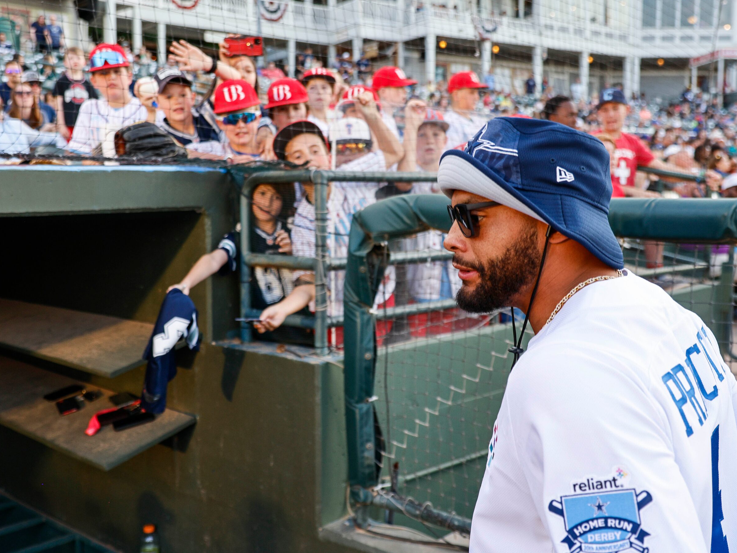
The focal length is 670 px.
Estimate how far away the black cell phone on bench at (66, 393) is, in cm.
463.7
